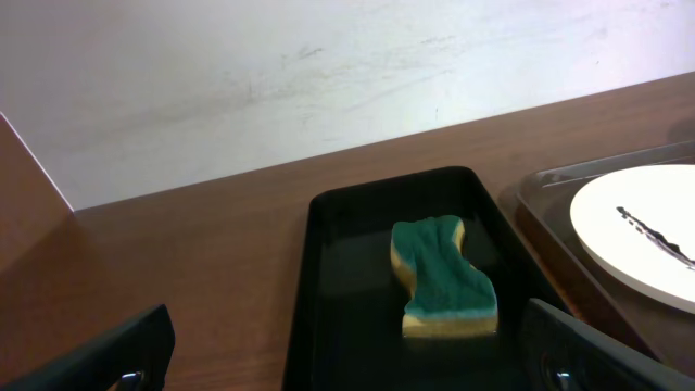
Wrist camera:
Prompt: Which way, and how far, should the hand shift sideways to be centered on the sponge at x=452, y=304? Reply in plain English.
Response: The horizontal offset in the image from the tool tip to the sponge is 7.7 cm right.

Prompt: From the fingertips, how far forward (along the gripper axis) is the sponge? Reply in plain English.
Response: The fingertips would draw level with the sponge after a forward move of 12.9 cm.

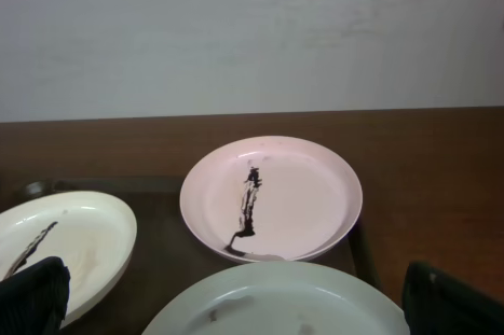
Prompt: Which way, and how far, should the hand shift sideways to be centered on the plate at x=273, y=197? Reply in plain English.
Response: The horizontal offset in the image from the tool tip to the plate at x=273, y=197 is 4.2 cm right.

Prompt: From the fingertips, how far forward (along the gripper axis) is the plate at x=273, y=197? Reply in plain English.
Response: The fingertips would draw level with the plate at x=273, y=197 after a forward move of 25.5 cm.

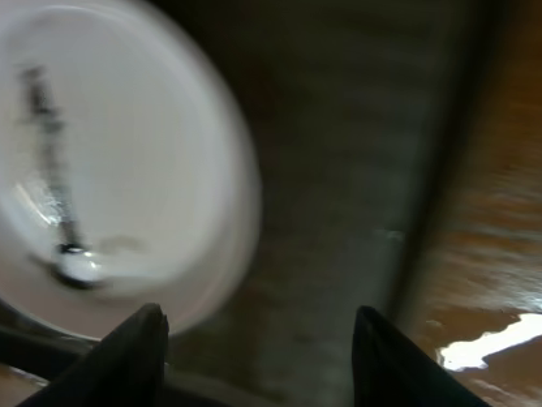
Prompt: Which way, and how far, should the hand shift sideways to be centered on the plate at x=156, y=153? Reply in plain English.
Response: The horizontal offset in the image from the tool tip to the plate is 5.0 cm left.

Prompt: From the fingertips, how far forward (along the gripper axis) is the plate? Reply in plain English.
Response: The fingertips would draw level with the plate after a forward move of 12.5 cm.

